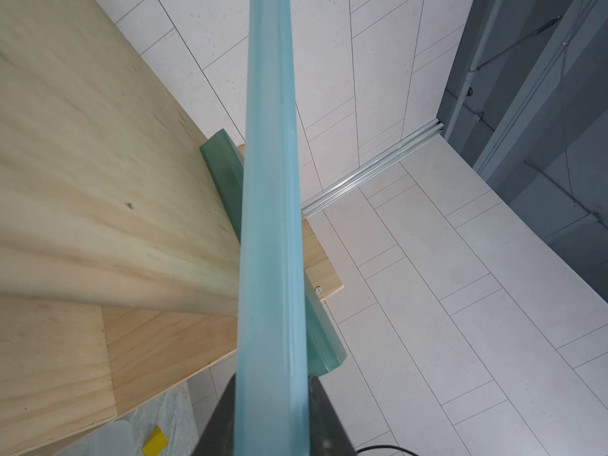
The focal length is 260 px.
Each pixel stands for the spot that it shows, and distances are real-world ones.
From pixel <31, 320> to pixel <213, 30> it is 390 millimeters.
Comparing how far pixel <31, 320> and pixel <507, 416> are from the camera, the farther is pixel <507, 416>.
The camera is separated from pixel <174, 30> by 335 millimeters.
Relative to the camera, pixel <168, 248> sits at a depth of 88 millimeters.
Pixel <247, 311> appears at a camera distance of 73 millimeters.
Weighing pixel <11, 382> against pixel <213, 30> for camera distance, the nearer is pixel <11, 382>.
